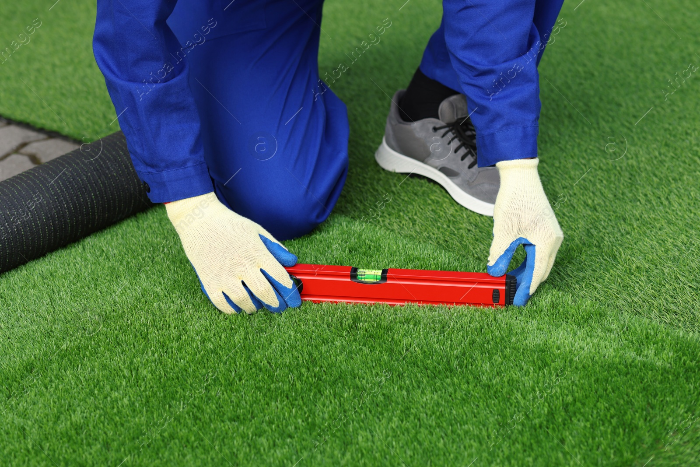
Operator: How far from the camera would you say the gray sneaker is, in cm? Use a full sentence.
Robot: From the viewpoint of this photo, the gray sneaker is 122.1 centimeters away.
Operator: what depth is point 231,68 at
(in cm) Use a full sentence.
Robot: In camera coordinates, point 231,68 has a depth of 116.7 centimeters.
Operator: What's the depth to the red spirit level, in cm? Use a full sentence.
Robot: From the lens, the red spirit level is about 96.1 centimeters away.
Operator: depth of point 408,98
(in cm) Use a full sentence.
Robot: Point 408,98 has a depth from the camera of 127.6 centimeters.
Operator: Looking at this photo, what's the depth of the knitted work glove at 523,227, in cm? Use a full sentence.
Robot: The photo places the knitted work glove at 523,227 at a depth of 94.9 centimeters.
